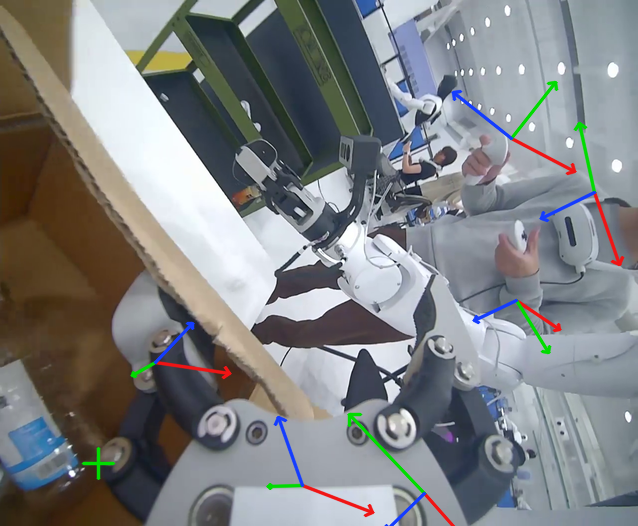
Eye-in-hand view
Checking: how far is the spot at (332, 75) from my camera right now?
around 27.3 inches
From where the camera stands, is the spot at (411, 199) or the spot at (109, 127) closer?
the spot at (109, 127)
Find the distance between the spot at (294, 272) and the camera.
around 41.4 inches
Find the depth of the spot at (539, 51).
around 119.3 inches
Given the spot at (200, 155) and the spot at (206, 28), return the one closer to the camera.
the spot at (206, 28)
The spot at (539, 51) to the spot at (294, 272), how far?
around 201.0 inches
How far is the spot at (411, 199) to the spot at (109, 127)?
around 134.2 inches
